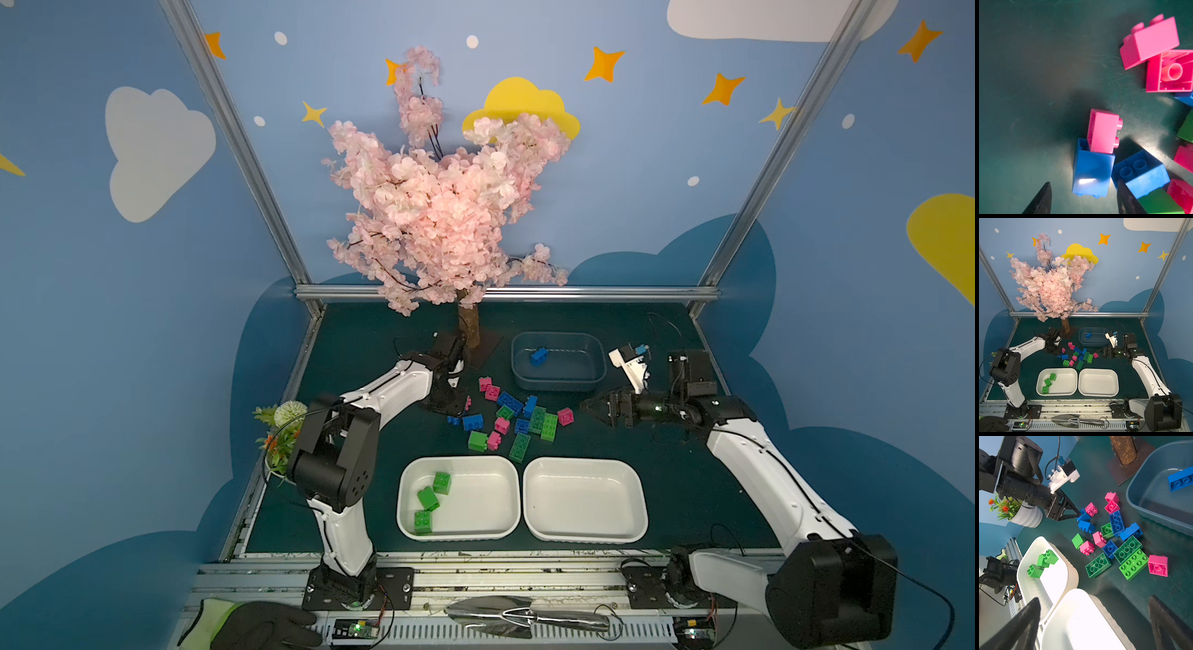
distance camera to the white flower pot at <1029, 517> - 55.9 centimeters.
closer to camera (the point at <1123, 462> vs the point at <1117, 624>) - The point at <1117, 624>.
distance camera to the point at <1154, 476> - 29.7 centimeters.
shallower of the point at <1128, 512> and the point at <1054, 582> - The point at <1128, 512>.
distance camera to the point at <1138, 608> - 25.0 centimeters.
